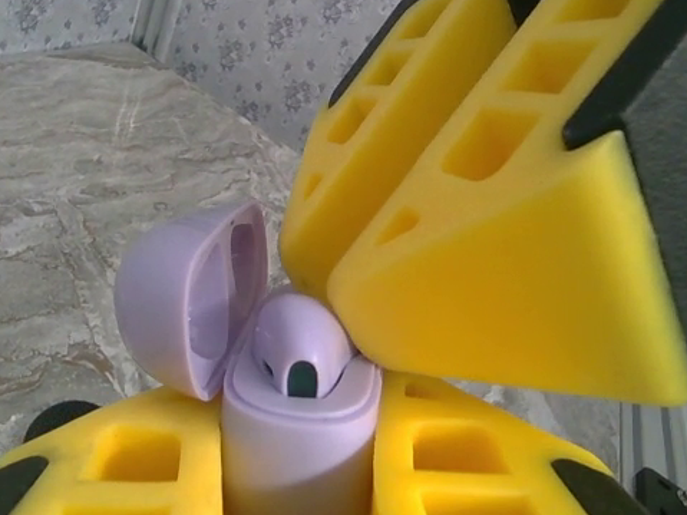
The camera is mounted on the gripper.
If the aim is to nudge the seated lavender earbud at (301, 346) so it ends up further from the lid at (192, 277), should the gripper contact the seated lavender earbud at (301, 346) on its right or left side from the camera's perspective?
left
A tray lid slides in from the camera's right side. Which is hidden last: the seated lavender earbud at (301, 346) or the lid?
the lid
